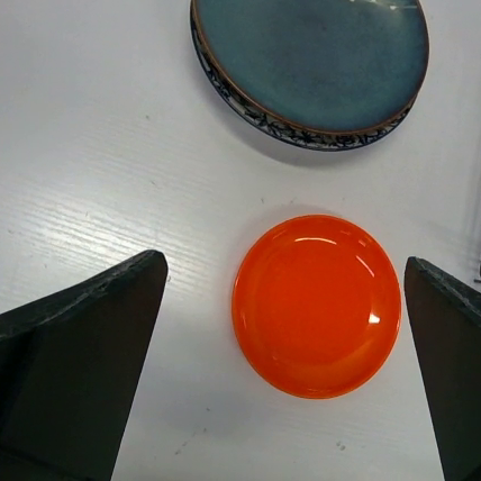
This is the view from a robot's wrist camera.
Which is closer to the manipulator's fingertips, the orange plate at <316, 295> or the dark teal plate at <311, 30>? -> The orange plate is the nearer one.
